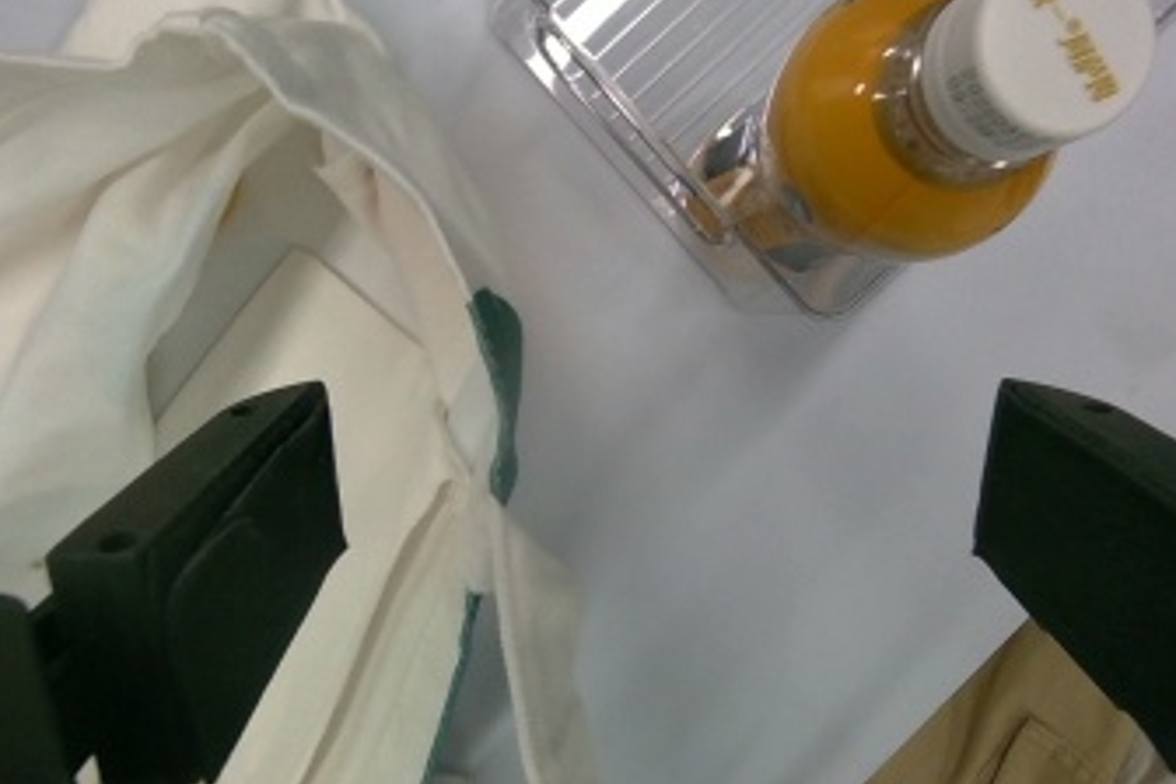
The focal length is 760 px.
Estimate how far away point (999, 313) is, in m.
0.292
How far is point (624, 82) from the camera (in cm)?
27.5
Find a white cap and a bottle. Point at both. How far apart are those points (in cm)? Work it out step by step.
White cap: at (1041, 43), depth ~ 11.5 cm
Bottle: at (953, 75), depth ~ 12.2 cm
Offset across the image ~ 1.1 cm
Depth offset = 12.2 - 11.5 = 0.7 cm
Distance = sqrt(offset across the image**2 + depth offset**2) = sqrt(1.1**2 + 0.7**2) = 1.3 cm
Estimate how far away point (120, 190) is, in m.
0.211
